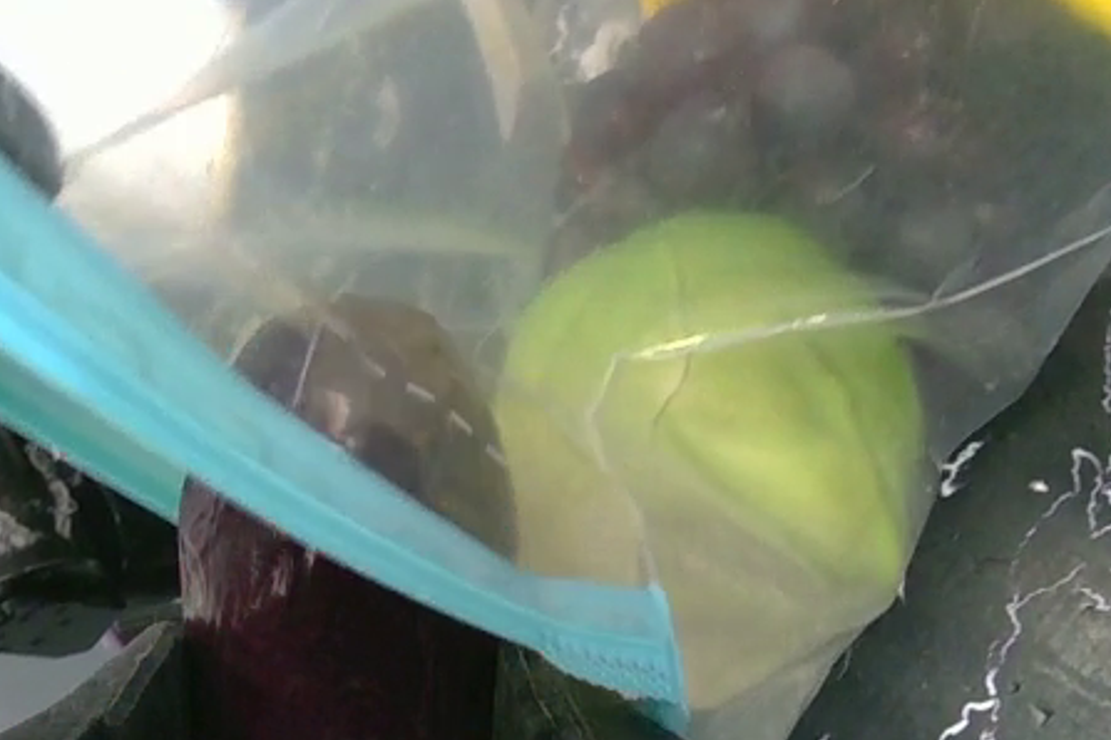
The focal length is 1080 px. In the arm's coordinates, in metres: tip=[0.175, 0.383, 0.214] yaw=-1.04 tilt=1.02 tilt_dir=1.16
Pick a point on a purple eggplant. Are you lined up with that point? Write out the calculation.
Purple eggplant: at (341, 738)
Going straight down, the gripper lands at: (346, 646)
Offset right in the image ≈ 0.015 m
Offset up in the image ≈ -0.006 m
Image right, in the arm's axes = (cos(yaw), sin(yaw)) = (cos(-1.04), sin(-1.04)) = (0.506, -0.862)
Image up, in the arm's axes = (-sin(yaw), cos(yaw)) = (0.862, 0.506)
Move = offset right × image right + offset up × image up = 0.015 × (0.506, -0.862) + (-0.006) × (0.862, 0.506) = (0.002, -0.016) m
Target = tip + move = (0.175, 0.383) + (0.002, -0.016) = (0.177, 0.367) m
Distance to move = √(0.002² + (-0.016)²) = 0.016 m
Lined up (within 0.02 m)? 0.016 < 0.02, so yes
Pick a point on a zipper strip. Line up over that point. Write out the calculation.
Zipper strip: at (175, 401)
Going straight down, the gripper lands at: (346, 646)
Offset right in the image ≈ 0.023 m (measured parallel to the ground, though from here the point appears left of the landing spot)
Offset up in the image ≈ 0.034 m
Image right, in the arm's axes = (cos(yaw), sin(yaw)) = (cos(-1.04), sin(-1.04)) = (0.506, -0.862)
Image up, in the arm's axes = (-sin(yaw), cos(yaw)) = (0.862, 0.506)
Move = offset right × image right + offset up × image up = 0.023 × (0.506, -0.862) + 0.034 × (0.862, 0.506) = (0.041, -0.003) m
Target = tip + move = (0.175, 0.383) + (0.041, -0.003) = (0.216, 0.380) m
Distance to move = √(0.041² + (-0.003)²) = 0.041 m
Lined up already (within 0.02 m)? 0.041 ≥ 0.02, so no
